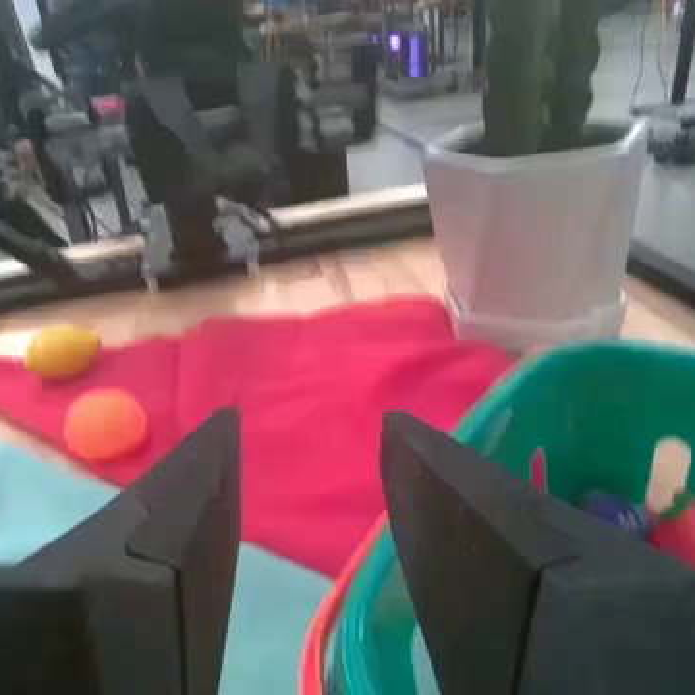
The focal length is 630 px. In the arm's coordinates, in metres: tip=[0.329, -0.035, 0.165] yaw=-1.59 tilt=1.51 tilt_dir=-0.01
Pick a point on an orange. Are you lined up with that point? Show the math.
Orange: pixel (107, 417)
Going straight down, the gripper lands: below the picture
Gap right in the picture ≈ -0.129 m
Gap up in the picture ≈ 0.255 m
Picture right, in the arm's axes = (cos(yaw), sin(yaw)) = (cos(-1.59), sin(-1.59)) = (-0.019, -1.000)
Picture up, in the arm's axes = (-sin(yaw), cos(yaw)) = (1.000, -0.019)
Move = gap right * picture right + gap up * picture up = -0.129 * (-0.019, -1.000) + 0.255 * (1.000, -0.019) = (0.257, 0.124) m
Goal = tip + move = (0.329, -0.035) + (0.257, 0.124) = (0.586, 0.089) m
Length of the move = sqrt(0.257^2 + 0.124^2) = 0.285 m
Lined up (within 0.02 m)? 0.285 >= 0.02, so no
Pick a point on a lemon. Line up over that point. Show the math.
Lemon: pixel (62, 348)
Going straight down, the gripper lands: below the picture
Gap right in the picture ≈ -0.187 m
Gap up in the picture ≈ 0.359 m
Picture right, in the arm's axes = (cos(yaw), sin(yaw)) = (cos(-1.59), sin(-1.59)) = (-0.019, -1.000)
Picture up, in the arm's axes = (-sin(yaw), cos(yaw)) = (1.000, -0.019)
Move = gap right * picture right + gap up * picture up = -0.187 * (-0.019, -1.000) + 0.359 * (1.000, -0.019) = (0.363, 0.180) m
Goal = tip + move = (0.329, -0.035) + (0.363, 0.180) = (0.692, 0.145) m
Length of the move = sqrt(0.363^2 + 0.180^2) = 0.405 m
Lined up before moving (within 0.02 m)? 0.405 >= 0.02, so no
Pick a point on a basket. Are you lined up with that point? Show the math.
Basket: pixel (612, 398)
Going straight down, the gripper lands: below the picture
Gap right in the picture ≈ 0.134 m
Gap up in the picture ≈ 0.152 m
Picture right, in the arm's axes = (cos(yaw), sin(yaw)) = (cos(-1.59), sin(-1.59)) = (-0.019, -1.000)
Picture up, in the arm's axes = (-sin(yaw), cos(yaw)) = (1.000, -0.019)
Move = gap right * picture right + gap up * picture up = 0.134 * (-0.019, -1.000) + 0.152 * (1.000, -0.019) = (0.149, -0.137) m
Goal = tip + move = (0.329, -0.035) + (0.149, -0.137) = (0.478, -0.172) m
Length of the move = sqrt(0.149^2 + (-0.137)^2) = 0.202 m
Lined up (within 0.02 m)? 0.202 >= 0.02, so no
